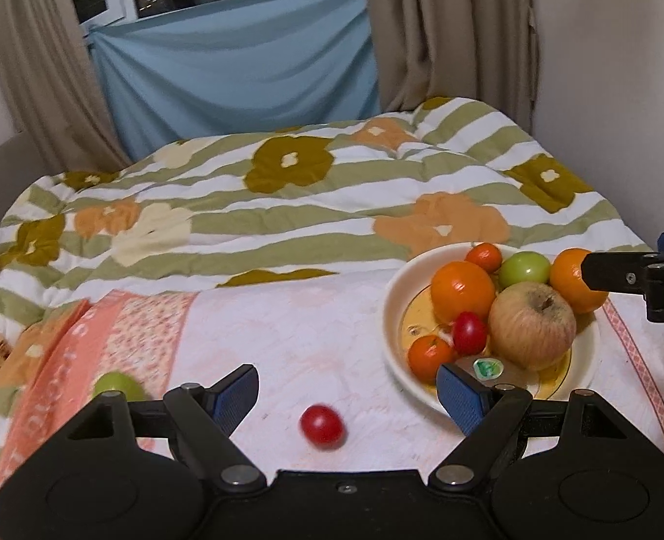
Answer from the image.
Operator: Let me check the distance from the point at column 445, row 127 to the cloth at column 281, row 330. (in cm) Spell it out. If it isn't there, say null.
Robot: ninety-five centimetres
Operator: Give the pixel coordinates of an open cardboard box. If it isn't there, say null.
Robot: null
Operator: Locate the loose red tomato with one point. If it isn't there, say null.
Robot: column 323, row 427
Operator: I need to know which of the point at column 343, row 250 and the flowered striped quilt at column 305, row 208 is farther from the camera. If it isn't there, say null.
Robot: the flowered striped quilt at column 305, row 208
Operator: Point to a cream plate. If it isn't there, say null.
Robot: column 585, row 364
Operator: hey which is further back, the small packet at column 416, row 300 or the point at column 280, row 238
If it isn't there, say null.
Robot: null
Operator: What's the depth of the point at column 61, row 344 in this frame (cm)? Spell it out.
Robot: thirty-five centimetres
